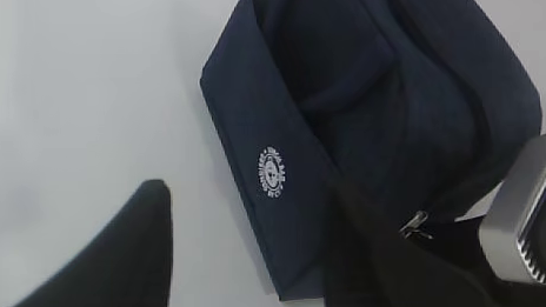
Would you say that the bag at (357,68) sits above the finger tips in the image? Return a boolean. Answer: True
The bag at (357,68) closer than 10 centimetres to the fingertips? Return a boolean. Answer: False
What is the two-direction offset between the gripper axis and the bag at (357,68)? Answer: Right by 6.7 centimetres / down by 4.9 centimetres
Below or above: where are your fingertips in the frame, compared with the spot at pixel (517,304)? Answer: Above
